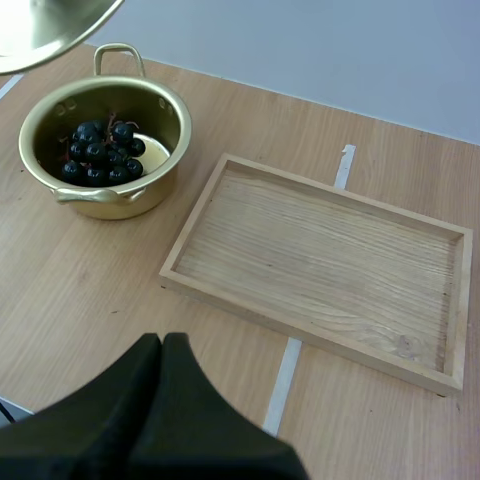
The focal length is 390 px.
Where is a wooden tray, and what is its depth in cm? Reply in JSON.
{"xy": [350, 274], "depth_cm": 36.7}
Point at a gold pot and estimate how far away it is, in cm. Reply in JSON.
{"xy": [137, 99], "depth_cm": 42.7}
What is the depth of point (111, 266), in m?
0.381
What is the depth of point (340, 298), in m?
0.354
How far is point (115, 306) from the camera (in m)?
0.360
